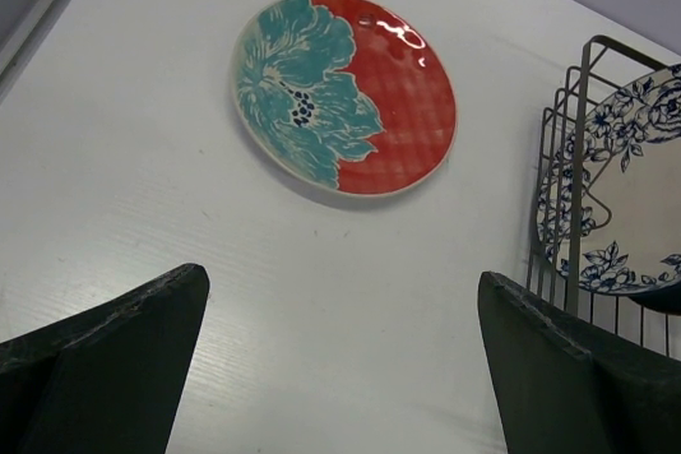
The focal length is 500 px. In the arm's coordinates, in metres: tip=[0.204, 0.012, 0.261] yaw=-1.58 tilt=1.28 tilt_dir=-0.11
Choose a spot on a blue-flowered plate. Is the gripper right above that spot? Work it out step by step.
Blue-flowered plate: pixel (675, 146)
Going straight down, the gripper lands at: (241, 366)
Error right in the picture ≈ 0.319 m
Error up in the picture ≈ 0.175 m
Picture right, in the arm's axes = (cos(yaw), sin(yaw)) = (cos(-1.58), sin(-1.58)) = (-0.009, -1.000)
Picture up, in the arm's axes = (-sin(yaw), cos(yaw)) = (1.000, -0.009)
Move = error right × picture right + error up × picture up = 0.319 × (-0.009, -1.000) + 0.175 × (1.000, -0.009) = (0.172, -0.321) m
New position = tip + move = (0.204, 0.012) + (0.172, -0.321) = (0.376, -0.309) m
Length of the move = √(0.172² + (-0.321)²) = 0.364 m
Lined up (within 0.02 m)? 0.364 ≥ 0.02, so no
